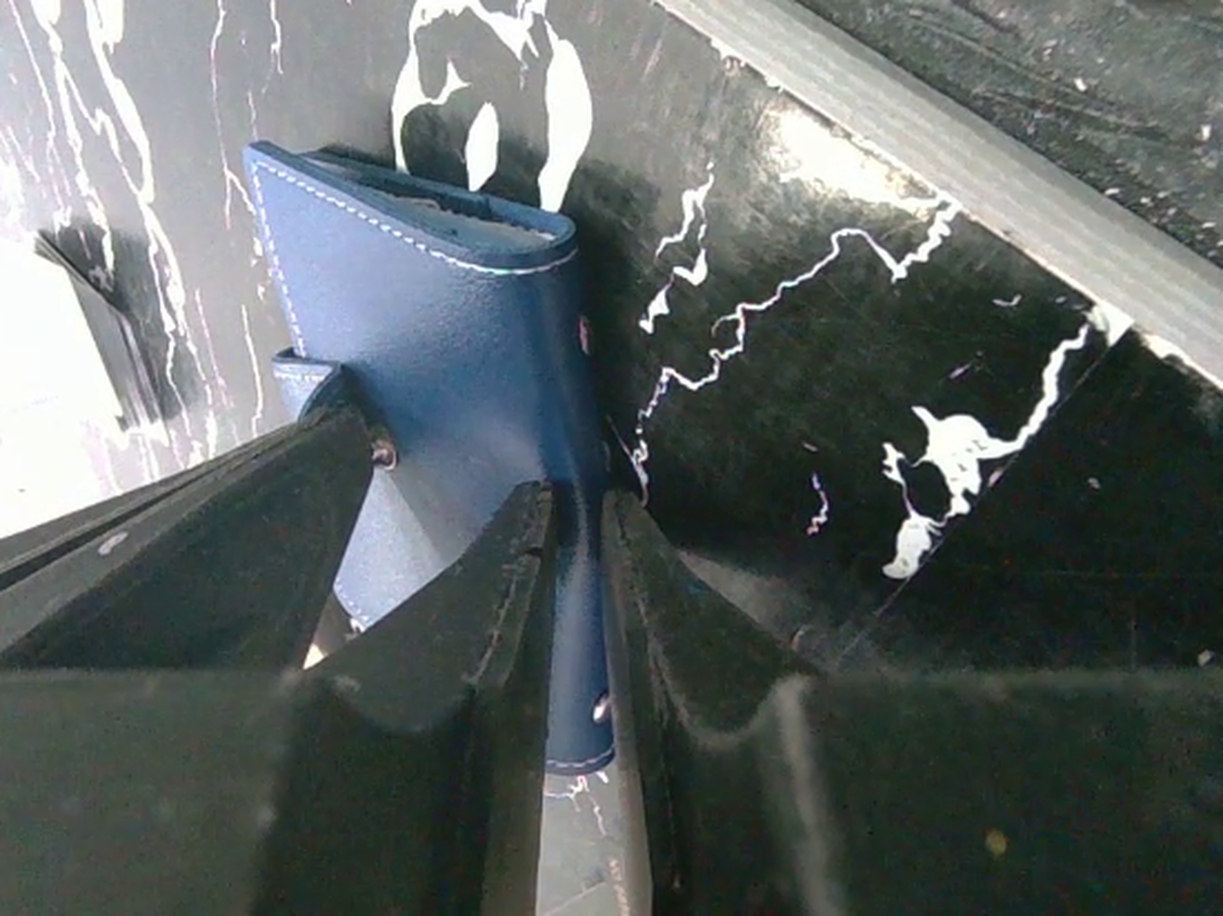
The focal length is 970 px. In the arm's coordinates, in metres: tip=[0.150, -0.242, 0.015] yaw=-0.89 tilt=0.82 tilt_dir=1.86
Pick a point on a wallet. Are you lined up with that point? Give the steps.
Wallet: at (430, 281)
Going straight down, the gripper lands at: (602, 488)
Error right in the image ≈ -0.020 m
Error up in the image ≈ 0.036 m
Image right, in the arm's axes = (cos(yaw), sin(yaw)) = (cos(-0.89), sin(-0.89)) = (0.629, -0.777)
Image up, in the arm's axes = (-sin(yaw), cos(yaw)) = (0.777, 0.629)
Move = error right · image right + error up · image up = -0.020 · (0.629, -0.777) + 0.036 · (0.777, 0.629) = (0.015, 0.038) m
New position = tip + move = (0.150, -0.242) + (0.015, 0.038) = (0.165, -0.204) m
Length of the move = √(0.015² + 0.038²) = 0.041 m
Lined up (within 0.02 m)? 0.041 ≥ 0.02, so no
